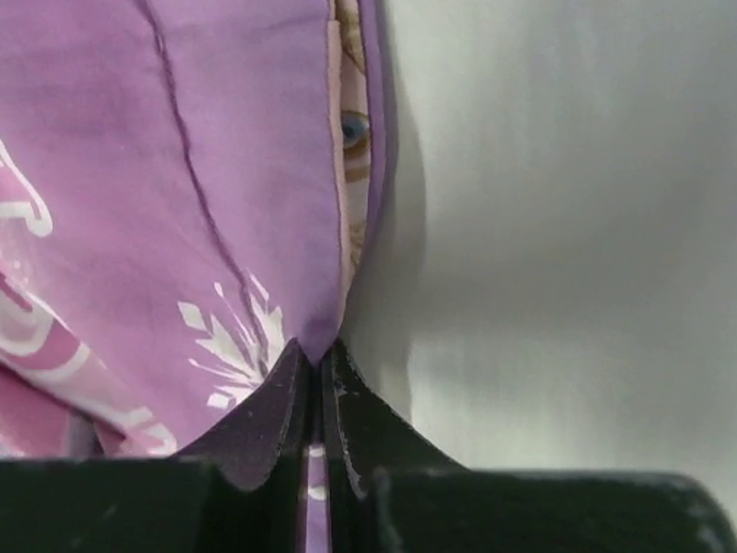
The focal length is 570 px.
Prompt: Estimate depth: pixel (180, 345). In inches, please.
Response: Roughly 6.8 inches from the viewpoint.

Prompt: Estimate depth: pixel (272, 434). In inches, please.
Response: Roughly 3.4 inches from the viewpoint.

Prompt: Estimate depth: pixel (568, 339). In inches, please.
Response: Roughly 4.4 inches from the viewpoint.

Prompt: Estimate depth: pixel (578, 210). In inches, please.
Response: Roughly 3.9 inches from the viewpoint.

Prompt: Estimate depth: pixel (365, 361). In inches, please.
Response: Roughly 5.7 inches from the viewpoint.

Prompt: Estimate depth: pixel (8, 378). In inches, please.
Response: Roughly 8.6 inches from the viewpoint.

